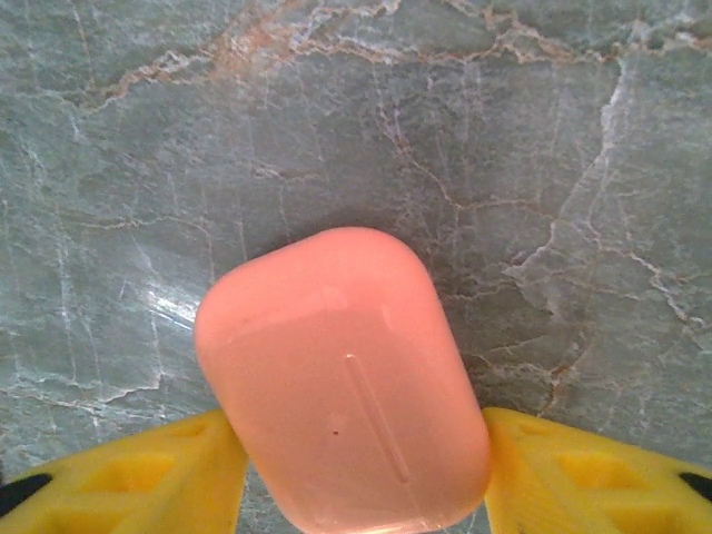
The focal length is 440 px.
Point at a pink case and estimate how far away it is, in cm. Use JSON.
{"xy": [329, 361], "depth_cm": 7.2}
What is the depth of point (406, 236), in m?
0.08
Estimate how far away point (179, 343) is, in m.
0.10
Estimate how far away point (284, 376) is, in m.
0.07
